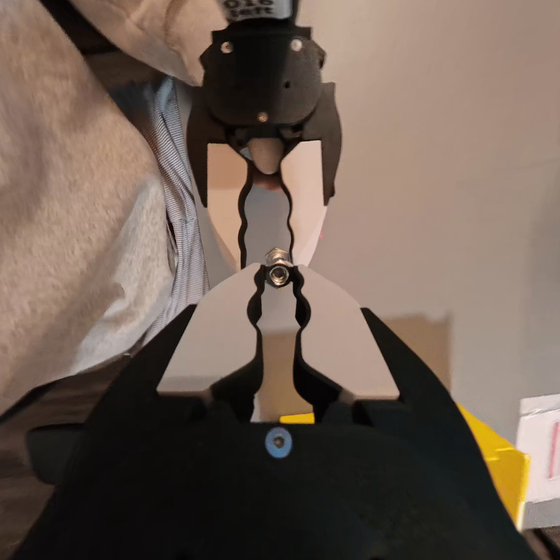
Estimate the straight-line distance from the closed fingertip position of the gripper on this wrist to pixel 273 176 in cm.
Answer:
9.3

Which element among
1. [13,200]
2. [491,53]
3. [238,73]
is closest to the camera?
[238,73]

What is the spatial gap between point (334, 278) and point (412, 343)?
15.3 cm

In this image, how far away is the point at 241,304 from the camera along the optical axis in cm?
9.6

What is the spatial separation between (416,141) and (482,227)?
0.461ft

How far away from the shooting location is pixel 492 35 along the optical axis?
25.5 cm

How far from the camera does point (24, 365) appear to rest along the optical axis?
0.171m

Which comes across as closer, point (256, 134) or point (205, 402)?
point (205, 402)

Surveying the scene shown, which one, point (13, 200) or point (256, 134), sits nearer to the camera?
point (256, 134)

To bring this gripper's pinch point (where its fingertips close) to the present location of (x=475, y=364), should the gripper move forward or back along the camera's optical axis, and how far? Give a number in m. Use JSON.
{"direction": "forward", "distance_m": 0.204}

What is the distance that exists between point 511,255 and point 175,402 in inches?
16.64

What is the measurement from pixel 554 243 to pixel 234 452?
18.08 inches

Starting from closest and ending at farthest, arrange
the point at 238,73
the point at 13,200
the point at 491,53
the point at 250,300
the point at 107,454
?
the point at 107,454 → the point at 250,300 → the point at 238,73 → the point at 13,200 → the point at 491,53

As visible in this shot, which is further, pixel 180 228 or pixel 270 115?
pixel 180 228

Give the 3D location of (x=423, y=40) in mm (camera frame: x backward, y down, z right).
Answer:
(-256, -261, 156)

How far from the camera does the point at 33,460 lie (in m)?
0.343

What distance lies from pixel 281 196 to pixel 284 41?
15.9 cm

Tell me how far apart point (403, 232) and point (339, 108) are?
0.167 meters

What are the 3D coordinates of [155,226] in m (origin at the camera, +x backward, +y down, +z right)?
(-0.294, -0.067, -0.155)

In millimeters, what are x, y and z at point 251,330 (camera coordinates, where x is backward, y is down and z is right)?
(-84, 18, -10)

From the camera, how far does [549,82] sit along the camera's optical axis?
266 mm

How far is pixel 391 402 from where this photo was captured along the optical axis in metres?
0.063

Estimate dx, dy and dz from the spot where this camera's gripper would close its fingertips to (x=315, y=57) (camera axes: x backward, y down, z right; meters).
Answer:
(0.007, -0.124, 0.021)

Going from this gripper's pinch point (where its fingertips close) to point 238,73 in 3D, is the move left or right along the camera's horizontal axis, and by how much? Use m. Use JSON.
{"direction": "left", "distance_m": 0.025}

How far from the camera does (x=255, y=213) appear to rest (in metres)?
0.296

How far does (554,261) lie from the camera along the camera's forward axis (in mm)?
314

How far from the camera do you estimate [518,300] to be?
32.7 centimetres
